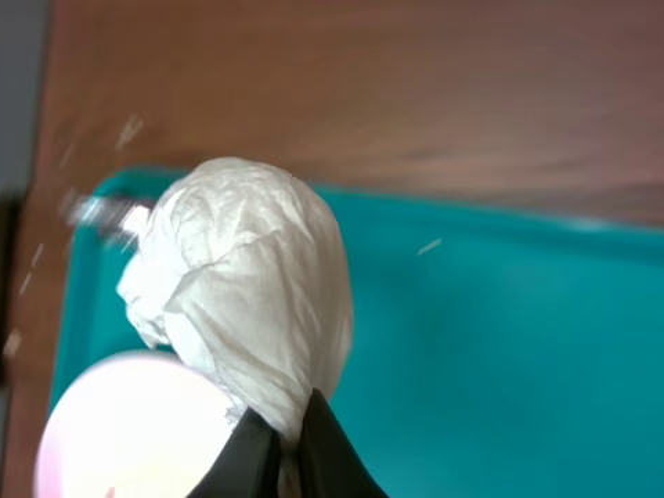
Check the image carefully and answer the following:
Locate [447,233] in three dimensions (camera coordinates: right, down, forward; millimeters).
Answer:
(62, -9, 252)

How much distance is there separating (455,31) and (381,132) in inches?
2.67

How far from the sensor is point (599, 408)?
23.3 centimetres

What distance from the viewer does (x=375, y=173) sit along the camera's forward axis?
26.5 centimetres

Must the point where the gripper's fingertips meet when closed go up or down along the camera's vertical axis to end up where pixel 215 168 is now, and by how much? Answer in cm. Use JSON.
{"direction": "up", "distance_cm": 5.5}

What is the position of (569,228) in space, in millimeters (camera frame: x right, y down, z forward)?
(115, -10, 230)

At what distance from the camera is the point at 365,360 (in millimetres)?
260

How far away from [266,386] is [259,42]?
261mm

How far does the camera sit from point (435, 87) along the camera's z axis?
0.26 meters

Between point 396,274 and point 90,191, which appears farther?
point 90,191

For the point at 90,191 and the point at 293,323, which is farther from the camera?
the point at 90,191

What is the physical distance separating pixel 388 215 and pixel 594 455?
0.16 meters

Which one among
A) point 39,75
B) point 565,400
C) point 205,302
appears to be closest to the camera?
point 205,302

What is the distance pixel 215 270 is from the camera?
0.10 m

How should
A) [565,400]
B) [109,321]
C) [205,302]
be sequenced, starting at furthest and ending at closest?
1. [109,321]
2. [565,400]
3. [205,302]

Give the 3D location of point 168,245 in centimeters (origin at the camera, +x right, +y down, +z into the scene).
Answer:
(-4.1, -0.1, 10.8)

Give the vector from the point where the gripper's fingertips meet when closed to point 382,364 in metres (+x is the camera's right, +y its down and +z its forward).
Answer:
(0.037, 0.031, 0.164)

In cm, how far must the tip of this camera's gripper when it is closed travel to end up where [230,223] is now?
4.3

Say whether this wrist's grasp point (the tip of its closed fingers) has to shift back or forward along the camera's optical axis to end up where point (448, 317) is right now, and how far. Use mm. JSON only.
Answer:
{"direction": "forward", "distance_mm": 156}

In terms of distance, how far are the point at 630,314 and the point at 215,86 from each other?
0.885 ft

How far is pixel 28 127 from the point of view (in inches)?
12.78

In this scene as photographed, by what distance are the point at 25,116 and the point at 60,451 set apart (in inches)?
9.82

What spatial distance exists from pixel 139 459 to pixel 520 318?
9.89 inches

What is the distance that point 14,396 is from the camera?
0.33m

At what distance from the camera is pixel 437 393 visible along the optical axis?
9.87 inches

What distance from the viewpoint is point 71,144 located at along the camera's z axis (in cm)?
32.1

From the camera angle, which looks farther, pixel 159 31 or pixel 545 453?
pixel 159 31
